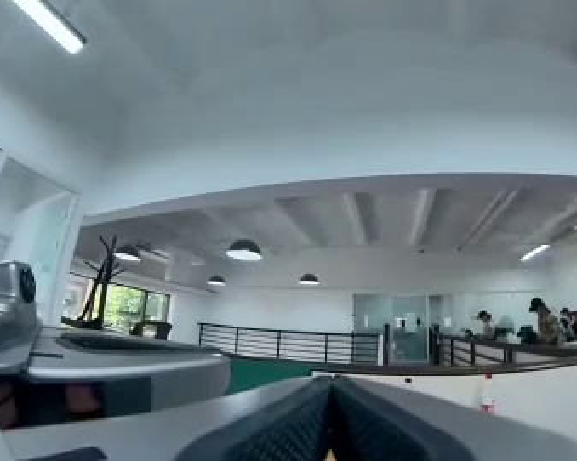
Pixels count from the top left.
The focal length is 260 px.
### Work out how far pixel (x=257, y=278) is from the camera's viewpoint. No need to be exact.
709cm

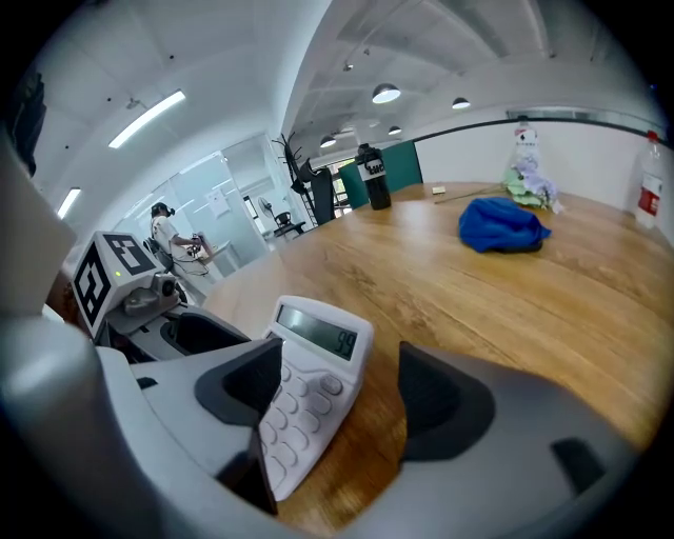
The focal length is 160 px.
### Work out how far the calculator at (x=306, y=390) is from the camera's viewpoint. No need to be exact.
9cm

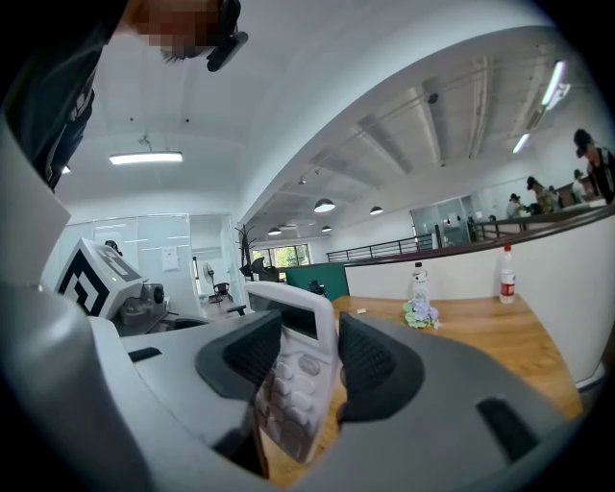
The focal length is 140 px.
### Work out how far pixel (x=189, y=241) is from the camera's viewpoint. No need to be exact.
259cm

